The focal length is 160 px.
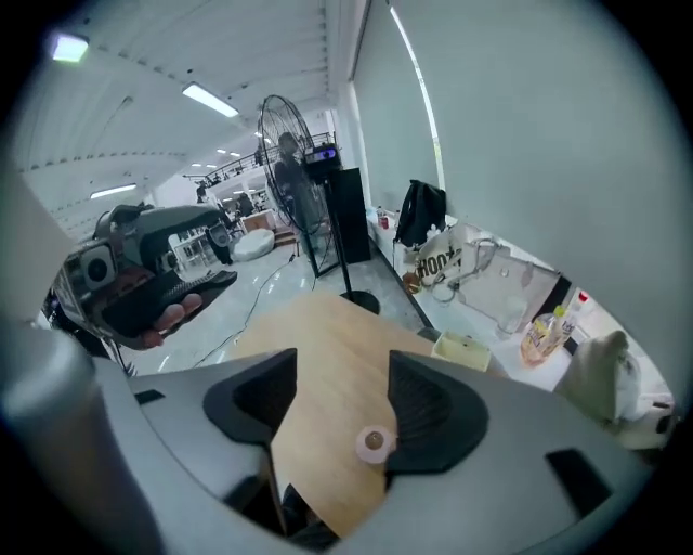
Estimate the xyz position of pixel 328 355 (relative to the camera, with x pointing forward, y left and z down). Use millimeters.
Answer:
(487, 52, 261)

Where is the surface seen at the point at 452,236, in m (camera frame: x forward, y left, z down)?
(0.733, -0.540, -0.182)

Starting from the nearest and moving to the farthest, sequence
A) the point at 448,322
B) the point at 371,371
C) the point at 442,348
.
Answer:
the point at 442,348, the point at 371,371, the point at 448,322

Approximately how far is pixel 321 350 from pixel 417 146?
147.3 cm

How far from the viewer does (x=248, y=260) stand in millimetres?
3236

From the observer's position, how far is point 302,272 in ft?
7.371

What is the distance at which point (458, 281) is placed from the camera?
65.8 centimetres

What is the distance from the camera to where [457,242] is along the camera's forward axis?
0.726 meters

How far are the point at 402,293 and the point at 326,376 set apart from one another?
1.207 metres

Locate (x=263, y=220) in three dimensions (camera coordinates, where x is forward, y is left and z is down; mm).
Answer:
(3705, 2007, -1288)

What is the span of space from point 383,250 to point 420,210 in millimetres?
970

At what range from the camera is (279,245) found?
11.866 feet

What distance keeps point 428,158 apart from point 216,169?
5.305m

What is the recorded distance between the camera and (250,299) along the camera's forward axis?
6.295 ft

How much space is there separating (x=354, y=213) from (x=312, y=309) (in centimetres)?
141.4

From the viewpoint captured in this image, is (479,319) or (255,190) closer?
(479,319)

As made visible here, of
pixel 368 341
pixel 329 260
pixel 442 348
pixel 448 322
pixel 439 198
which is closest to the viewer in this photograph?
pixel 442 348

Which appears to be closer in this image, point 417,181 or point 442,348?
point 442,348

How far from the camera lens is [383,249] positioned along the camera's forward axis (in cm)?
195.2

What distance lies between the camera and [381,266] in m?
1.959

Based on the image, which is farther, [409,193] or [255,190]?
[255,190]

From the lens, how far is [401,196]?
1596 mm

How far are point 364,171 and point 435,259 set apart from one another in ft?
7.710
